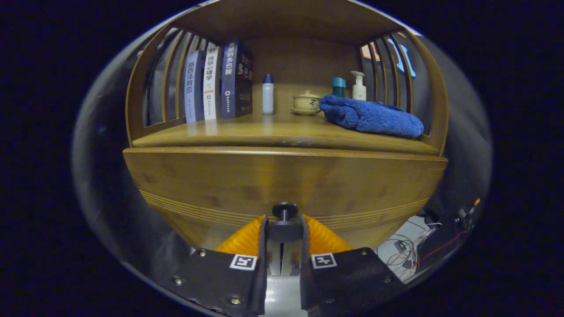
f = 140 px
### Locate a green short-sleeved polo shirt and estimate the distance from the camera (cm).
I can't find the green short-sleeved polo shirt in this picture.

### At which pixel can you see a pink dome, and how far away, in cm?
I can't find the pink dome in this picture.

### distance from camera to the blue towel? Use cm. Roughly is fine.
Close to 16 cm.

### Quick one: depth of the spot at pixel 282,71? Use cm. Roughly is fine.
39 cm or so.

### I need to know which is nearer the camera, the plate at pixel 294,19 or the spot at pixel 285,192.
I don't see a plate.

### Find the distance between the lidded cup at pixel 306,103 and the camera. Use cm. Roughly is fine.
Its depth is about 34 cm.

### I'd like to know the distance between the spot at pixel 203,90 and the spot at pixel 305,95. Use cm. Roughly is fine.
Close to 27 cm.

